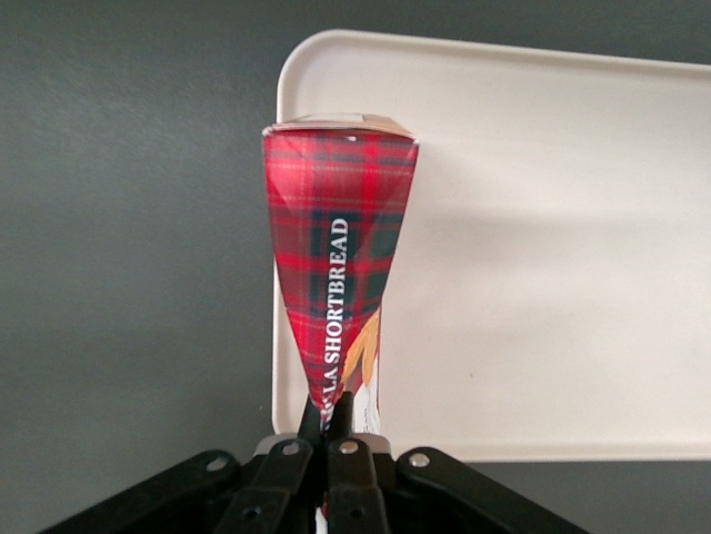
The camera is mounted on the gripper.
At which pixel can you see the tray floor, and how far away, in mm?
(x=533, y=223), 278 millimetres

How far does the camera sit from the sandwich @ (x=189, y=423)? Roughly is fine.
Not in view

